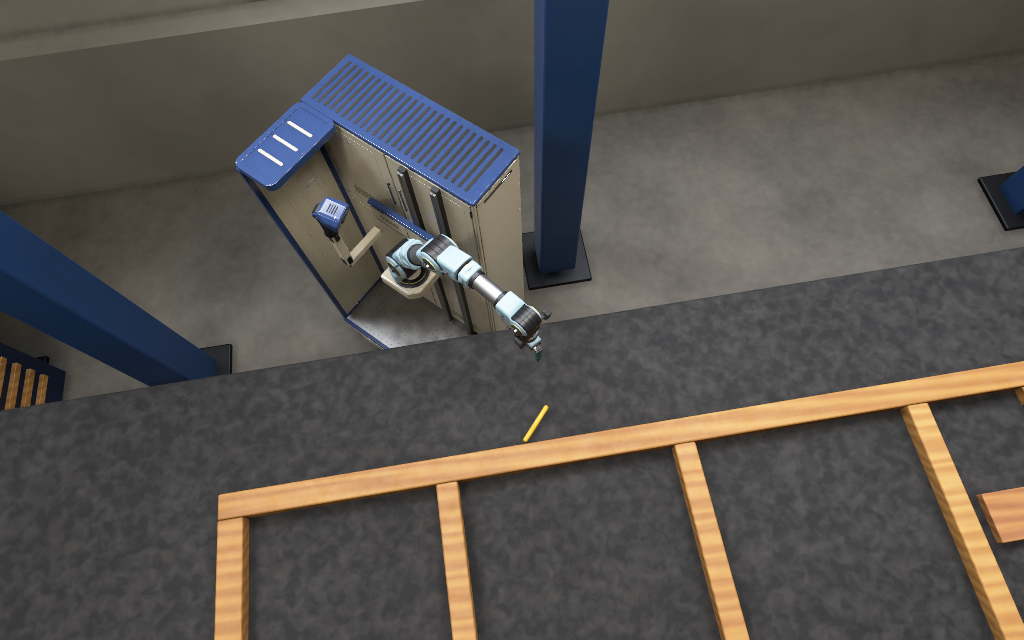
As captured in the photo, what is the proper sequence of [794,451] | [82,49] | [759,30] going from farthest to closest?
[759,30] > [82,49] > [794,451]

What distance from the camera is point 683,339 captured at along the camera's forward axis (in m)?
2.404

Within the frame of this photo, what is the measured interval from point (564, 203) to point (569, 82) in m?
0.751

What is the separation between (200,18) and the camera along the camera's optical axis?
2.961 metres

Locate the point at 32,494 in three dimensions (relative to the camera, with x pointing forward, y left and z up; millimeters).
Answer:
(2256, 1745, -635)

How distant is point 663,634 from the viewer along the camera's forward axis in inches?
79.17

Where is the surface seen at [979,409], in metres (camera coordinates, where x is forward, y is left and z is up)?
(2.260, -1.704, -0.326)

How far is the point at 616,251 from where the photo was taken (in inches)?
138.84

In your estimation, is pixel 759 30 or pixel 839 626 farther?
pixel 759 30

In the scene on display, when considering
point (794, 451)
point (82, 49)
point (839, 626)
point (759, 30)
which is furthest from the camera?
point (759, 30)

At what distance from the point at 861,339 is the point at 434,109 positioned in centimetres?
181.0

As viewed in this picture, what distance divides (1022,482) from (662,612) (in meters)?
1.346

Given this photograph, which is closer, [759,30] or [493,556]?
[493,556]

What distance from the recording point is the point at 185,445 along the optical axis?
2307 millimetres

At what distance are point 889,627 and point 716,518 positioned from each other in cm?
61.1

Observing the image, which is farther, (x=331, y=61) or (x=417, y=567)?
(x=331, y=61)

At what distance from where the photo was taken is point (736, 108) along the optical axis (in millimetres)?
3893

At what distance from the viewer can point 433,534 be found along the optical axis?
7.070 feet

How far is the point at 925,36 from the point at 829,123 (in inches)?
28.48

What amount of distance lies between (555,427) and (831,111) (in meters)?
2.948

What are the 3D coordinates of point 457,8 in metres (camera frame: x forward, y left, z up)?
(3.029, 0.266, 1.522)

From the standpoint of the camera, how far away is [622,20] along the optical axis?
3254mm

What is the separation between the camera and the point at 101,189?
380.3 centimetres
